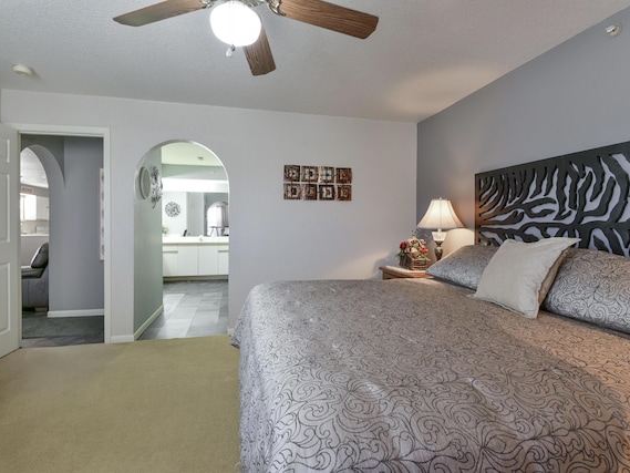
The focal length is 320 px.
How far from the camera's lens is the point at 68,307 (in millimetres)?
4014

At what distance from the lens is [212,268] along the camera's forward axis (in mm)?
6527

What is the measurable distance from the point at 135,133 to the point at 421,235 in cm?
322

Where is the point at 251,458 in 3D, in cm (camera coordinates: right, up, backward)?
(-18, -64, -91)

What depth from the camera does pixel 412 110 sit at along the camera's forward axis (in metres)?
3.38

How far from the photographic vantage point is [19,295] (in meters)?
2.89

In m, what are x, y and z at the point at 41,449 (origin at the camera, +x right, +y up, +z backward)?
(-1.40, -1.08, -1.61)

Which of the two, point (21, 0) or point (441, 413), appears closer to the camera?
point (441, 413)

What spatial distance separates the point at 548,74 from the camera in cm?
222

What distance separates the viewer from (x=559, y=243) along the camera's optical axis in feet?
5.44

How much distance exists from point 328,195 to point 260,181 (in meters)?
0.77

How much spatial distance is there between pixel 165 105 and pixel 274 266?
196cm

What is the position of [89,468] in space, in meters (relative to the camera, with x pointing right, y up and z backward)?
(-1.07, -1.09, -1.49)

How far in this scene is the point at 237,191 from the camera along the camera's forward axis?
335 centimetres

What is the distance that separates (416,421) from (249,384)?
69 centimetres

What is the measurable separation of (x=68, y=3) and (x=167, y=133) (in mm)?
1460

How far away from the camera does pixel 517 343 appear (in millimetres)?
1117

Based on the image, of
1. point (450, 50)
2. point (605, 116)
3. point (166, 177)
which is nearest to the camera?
point (605, 116)

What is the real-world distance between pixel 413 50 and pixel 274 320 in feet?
6.70

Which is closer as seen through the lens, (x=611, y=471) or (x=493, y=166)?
(x=611, y=471)

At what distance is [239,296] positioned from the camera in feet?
11.1

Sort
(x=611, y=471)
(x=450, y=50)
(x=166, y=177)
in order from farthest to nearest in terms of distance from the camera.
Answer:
(x=166, y=177) → (x=450, y=50) → (x=611, y=471)
